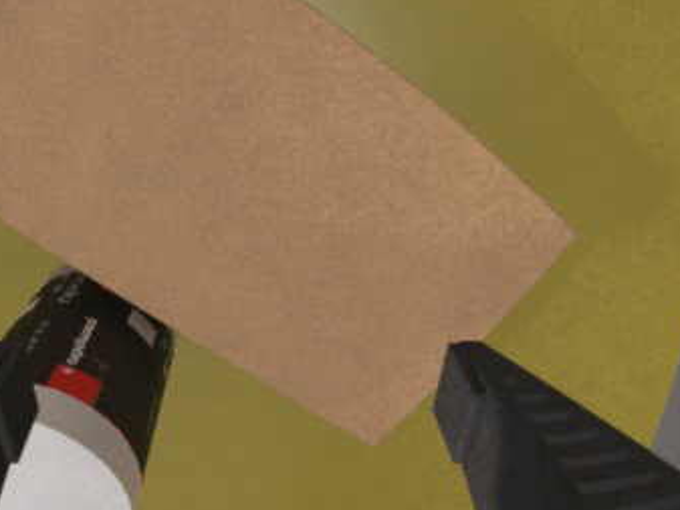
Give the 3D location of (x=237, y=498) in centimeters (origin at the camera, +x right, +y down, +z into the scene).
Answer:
(-5.3, 13.2, 29.5)

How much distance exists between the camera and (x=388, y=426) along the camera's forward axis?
23.0 centimetres

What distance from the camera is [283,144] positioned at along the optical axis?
180mm

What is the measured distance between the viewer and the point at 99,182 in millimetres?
177

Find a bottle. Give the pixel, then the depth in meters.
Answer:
(79,428), 0.143 meters

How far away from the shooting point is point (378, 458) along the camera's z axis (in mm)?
293

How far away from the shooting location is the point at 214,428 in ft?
0.90

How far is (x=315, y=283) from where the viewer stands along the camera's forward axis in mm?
201

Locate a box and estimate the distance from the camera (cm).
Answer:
(229, 158), 18.0 cm

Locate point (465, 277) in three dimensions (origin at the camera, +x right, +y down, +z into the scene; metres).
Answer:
(0.045, 0.008, 0.207)

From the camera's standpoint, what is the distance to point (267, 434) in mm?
278

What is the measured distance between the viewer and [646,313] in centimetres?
27.7
